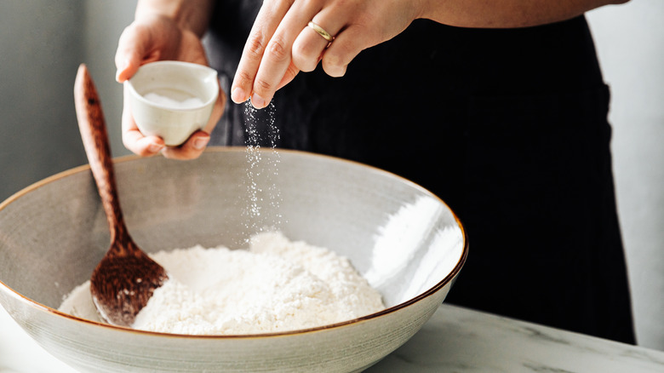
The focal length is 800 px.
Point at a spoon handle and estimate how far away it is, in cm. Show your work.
Pixel: (98, 151)
Endpoints: (81, 64), (123, 246)
Size in pixels = sqrt((123 - 81)^2 + (246 - 64)^2) = 187 px
Actual size ≈ 15.9 cm
Depth = focal length * actual size / size in pixels = 800 * 15.9 / 187 = 68.0 cm
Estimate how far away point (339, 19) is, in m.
0.547
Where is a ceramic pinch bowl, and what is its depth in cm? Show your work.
Pixel: (172, 99)
Endpoints: (131, 109), (218, 87)
Size in pixels = sqrt((218 - 131)^2 + (109 - 87)^2) = 90 px
Actual size ≈ 7.5 cm
Depth = focal length * actual size / size in pixels = 800 * 7.5 / 90 = 66.7 cm
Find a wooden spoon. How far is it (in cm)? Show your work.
Pixel: (123, 255)
Endpoints: (82, 64), (130, 324)
Size in pixels = sqrt((130 - 82)^2 + (324 - 64)^2) = 264 px
Actual size ≈ 20.8 cm
Depth = focal length * actual size / size in pixels = 800 * 20.8 / 264 = 63.0 cm
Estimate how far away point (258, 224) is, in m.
0.695
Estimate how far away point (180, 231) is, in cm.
69.2
